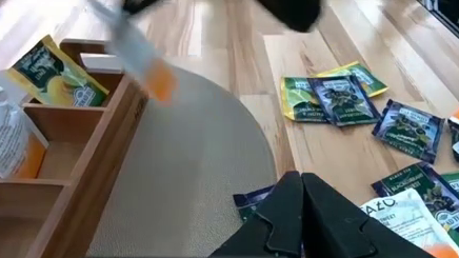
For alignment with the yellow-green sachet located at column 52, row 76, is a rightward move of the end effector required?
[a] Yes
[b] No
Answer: b
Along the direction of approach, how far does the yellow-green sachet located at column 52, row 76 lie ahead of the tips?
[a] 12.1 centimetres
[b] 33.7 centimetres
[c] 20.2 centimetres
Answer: c
